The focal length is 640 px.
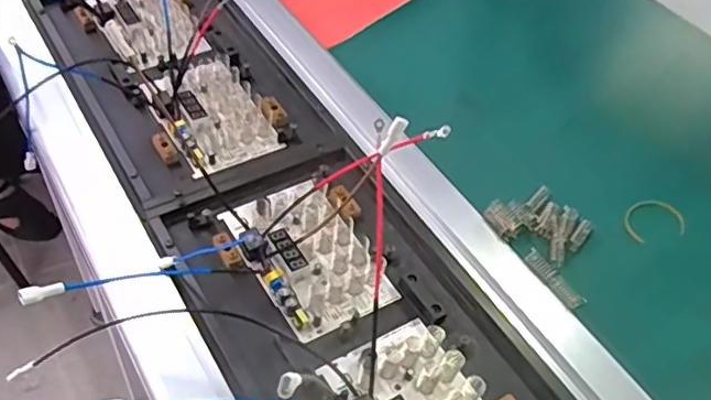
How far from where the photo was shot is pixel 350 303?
19.21 inches

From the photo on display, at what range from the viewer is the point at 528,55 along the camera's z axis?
64.8 centimetres

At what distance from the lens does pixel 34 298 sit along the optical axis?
0.318m

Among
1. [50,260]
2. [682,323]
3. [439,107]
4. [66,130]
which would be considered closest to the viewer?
[682,323]

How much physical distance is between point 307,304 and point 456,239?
142 millimetres

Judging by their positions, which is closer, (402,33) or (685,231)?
(685,231)

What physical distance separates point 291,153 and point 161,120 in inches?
5.00

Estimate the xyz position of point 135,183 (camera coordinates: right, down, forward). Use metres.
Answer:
(-0.187, -0.014, 0.529)

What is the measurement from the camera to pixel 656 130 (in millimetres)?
594

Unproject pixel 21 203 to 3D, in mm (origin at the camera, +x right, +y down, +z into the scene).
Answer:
(-656, 5, 1197)

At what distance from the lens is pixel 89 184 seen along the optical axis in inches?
32.69

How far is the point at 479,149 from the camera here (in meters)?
0.606

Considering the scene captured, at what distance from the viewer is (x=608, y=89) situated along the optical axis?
0.620 m

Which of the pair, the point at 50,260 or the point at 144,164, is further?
the point at 50,260

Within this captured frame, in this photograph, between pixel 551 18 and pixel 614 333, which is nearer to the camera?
pixel 614 333

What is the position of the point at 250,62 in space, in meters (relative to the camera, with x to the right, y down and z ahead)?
(-0.107, -0.136, 0.645)

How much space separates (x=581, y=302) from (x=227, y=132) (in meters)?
0.331

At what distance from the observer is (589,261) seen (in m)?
0.519

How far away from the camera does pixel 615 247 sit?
52.8 cm

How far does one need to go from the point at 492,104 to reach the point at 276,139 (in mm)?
204

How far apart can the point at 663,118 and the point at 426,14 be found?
243 millimetres

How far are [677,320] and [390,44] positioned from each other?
36.1cm

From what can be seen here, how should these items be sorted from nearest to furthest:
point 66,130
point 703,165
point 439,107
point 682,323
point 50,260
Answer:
1. point 682,323
2. point 703,165
3. point 439,107
4. point 66,130
5. point 50,260
